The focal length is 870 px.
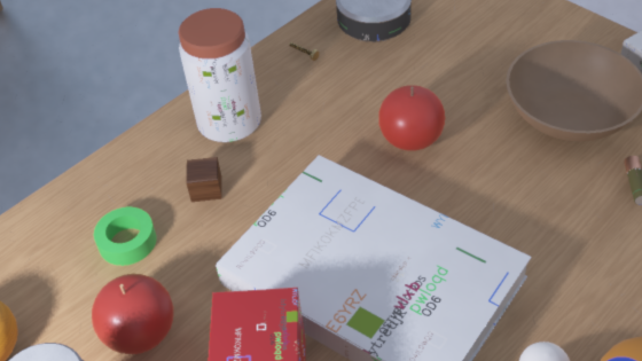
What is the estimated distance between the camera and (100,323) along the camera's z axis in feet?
2.279

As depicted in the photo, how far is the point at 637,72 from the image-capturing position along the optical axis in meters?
0.856

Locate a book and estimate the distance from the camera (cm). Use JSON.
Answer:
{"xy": [380, 277], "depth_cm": 72.8}

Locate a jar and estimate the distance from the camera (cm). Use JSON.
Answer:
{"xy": [219, 73], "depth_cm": 81.2}

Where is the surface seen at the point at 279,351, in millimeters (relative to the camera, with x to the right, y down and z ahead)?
(-30, 124, 633)

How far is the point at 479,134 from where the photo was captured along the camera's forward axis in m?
0.871

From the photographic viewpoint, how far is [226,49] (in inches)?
31.42

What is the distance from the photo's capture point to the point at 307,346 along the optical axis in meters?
0.723

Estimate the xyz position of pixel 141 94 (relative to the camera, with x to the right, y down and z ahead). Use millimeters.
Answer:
(-392, -188, 1909)

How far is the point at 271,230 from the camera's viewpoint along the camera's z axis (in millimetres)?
769

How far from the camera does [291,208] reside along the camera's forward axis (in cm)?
78.5

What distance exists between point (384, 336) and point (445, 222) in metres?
0.126

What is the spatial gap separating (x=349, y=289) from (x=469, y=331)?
10.4 cm

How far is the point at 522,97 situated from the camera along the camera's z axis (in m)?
0.880
